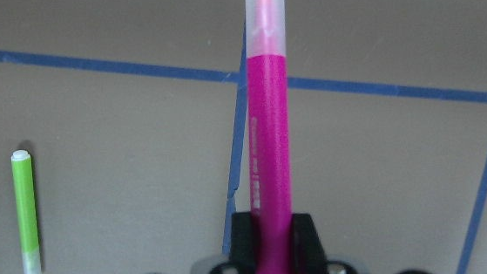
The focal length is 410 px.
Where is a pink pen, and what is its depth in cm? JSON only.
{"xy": [266, 33], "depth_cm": 15.4}
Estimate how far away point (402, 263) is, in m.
0.40
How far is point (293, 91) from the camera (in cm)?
35.9
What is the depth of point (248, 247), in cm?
13.1
